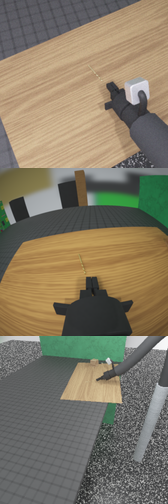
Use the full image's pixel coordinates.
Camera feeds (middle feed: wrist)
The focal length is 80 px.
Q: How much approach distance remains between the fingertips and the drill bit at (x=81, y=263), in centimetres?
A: Still 4.4 centimetres.
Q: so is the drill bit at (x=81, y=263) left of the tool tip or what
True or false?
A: true
